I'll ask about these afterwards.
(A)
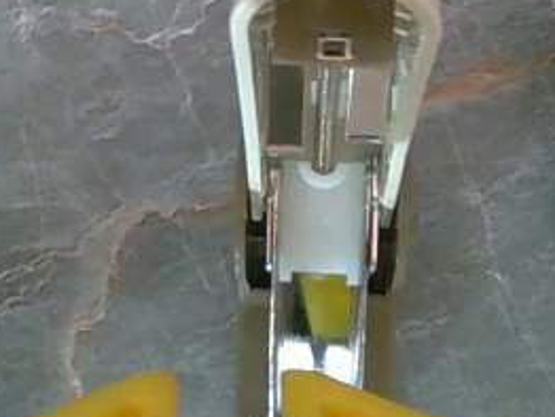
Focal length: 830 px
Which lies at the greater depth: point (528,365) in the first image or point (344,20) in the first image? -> point (528,365) in the first image
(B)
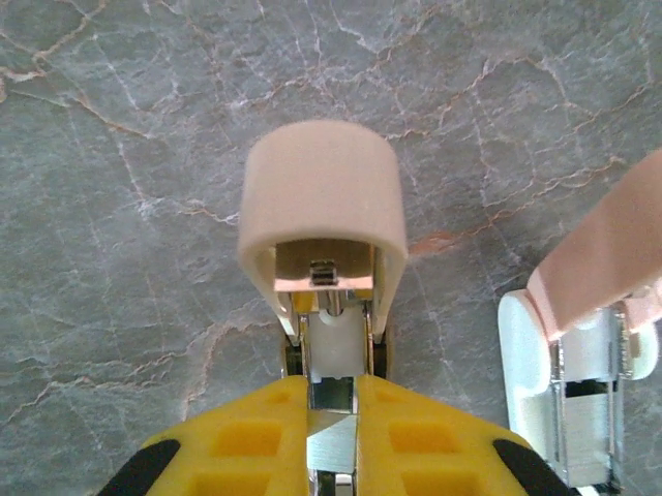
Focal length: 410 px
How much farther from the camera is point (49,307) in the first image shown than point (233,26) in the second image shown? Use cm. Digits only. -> 4.7
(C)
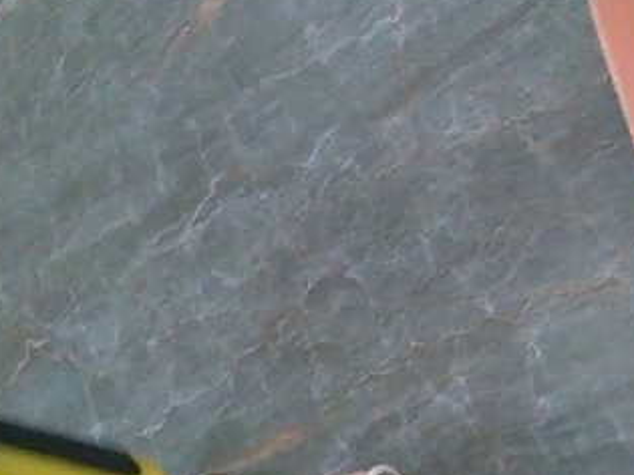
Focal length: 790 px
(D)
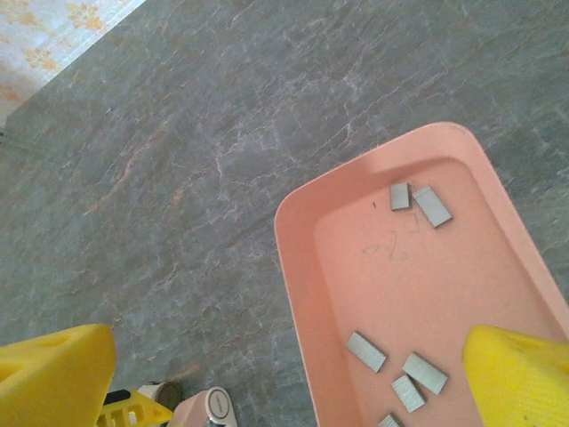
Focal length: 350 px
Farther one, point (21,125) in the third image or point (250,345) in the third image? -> point (21,125) in the third image
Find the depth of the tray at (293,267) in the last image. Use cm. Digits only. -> 23.0
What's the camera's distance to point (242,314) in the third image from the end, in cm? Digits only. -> 11.9
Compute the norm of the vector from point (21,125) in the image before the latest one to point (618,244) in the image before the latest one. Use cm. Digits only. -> 26.7
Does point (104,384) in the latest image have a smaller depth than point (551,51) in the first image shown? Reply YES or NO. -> YES
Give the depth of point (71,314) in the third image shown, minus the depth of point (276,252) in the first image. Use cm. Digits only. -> 18.9
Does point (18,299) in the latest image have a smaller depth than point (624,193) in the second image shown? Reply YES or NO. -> NO
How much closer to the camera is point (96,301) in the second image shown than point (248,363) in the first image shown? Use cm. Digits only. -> 3.7
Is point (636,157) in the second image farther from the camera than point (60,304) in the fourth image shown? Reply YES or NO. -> NO
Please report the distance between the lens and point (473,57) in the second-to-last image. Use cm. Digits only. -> 24.5
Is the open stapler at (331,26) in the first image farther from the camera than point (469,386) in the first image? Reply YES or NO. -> NO
